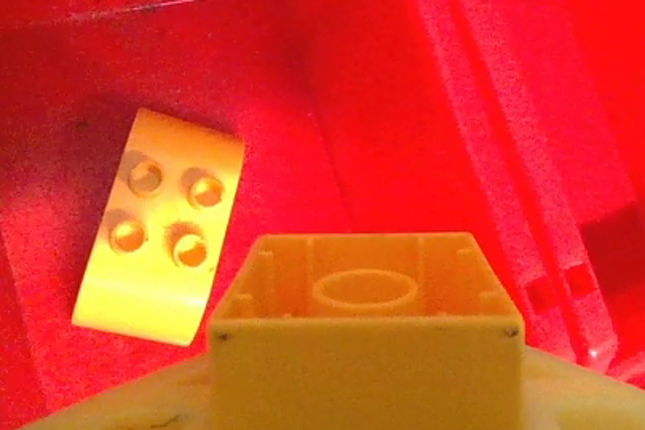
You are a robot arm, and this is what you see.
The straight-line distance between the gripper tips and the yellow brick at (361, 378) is 3.7 cm.
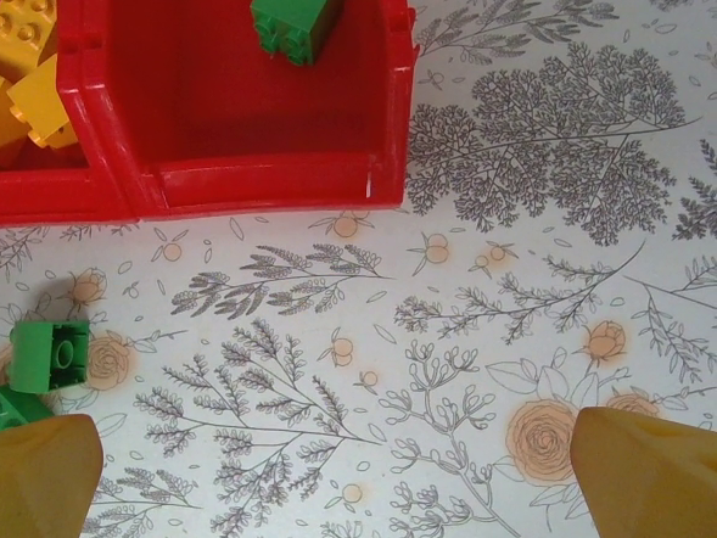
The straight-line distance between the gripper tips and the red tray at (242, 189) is 13.6 cm.
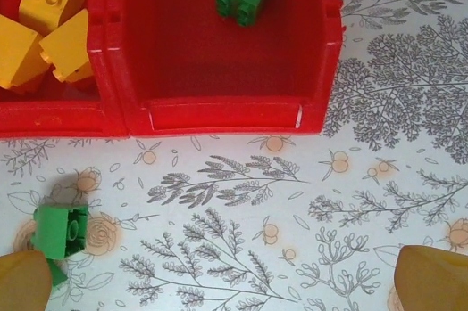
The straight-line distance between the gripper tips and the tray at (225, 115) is 12.7 cm.
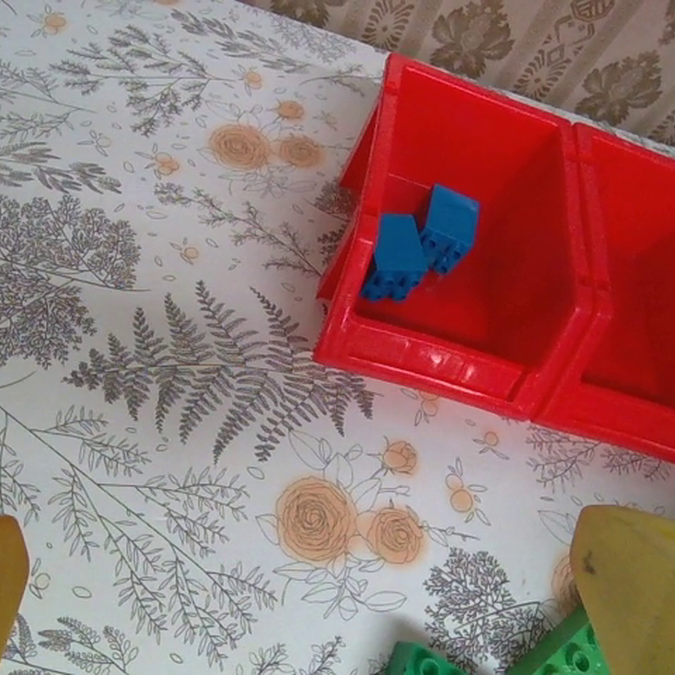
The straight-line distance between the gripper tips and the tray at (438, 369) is 19.7 cm.
